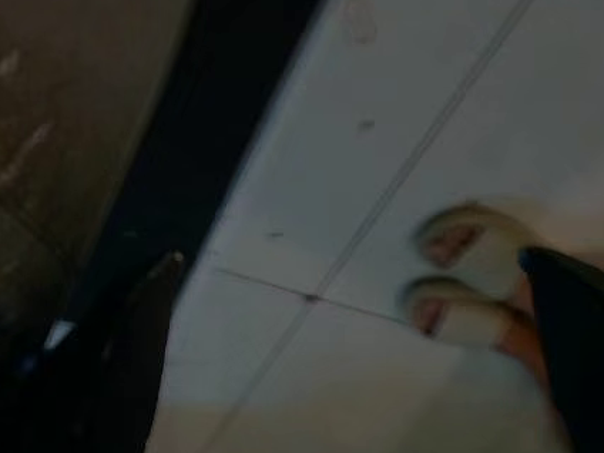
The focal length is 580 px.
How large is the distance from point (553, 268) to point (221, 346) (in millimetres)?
823

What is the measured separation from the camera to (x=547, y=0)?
595mm

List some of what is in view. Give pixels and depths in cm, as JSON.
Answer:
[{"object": "slipper", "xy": [463, 278], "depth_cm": 81.5}]

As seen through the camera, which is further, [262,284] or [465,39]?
[262,284]

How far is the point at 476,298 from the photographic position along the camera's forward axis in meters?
0.837

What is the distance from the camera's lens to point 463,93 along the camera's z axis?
65.2cm

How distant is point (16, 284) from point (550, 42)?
2.162 feet

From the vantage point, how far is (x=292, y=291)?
83.7 cm

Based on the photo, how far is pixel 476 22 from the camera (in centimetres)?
60.2

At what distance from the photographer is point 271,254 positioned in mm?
792

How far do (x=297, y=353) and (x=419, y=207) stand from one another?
31.6 cm

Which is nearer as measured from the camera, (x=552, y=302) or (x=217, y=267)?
(x=552, y=302)

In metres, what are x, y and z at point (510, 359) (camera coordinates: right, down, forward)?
(0.328, 0.208, 0.920)

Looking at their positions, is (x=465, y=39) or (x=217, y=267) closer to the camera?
(x=465, y=39)

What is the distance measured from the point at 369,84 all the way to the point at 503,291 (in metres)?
0.375

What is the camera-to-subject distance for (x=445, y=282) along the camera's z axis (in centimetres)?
83.2

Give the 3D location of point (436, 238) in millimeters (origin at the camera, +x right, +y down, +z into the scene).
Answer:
(181, 15, 778)

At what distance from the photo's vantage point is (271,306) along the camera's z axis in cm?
85.5
